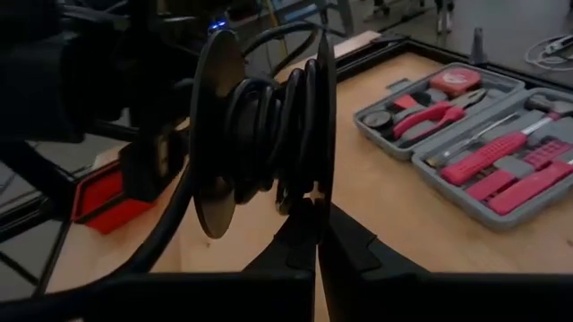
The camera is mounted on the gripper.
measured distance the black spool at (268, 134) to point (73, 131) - 10.8cm
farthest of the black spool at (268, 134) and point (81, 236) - point (81, 236)
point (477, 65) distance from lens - 45.3cm
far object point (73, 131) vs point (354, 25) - point (354, 25)
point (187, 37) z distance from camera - 18.6cm
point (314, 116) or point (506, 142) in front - point (314, 116)
